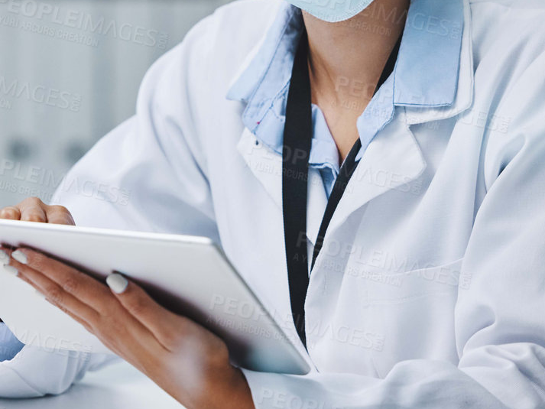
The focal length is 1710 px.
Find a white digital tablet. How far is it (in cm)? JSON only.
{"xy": [130, 257], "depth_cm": 103.1}
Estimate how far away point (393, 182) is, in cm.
126.9
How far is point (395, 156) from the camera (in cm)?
127.9
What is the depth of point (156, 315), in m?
1.070
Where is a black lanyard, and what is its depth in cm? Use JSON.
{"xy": [300, 177], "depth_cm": 134.7}
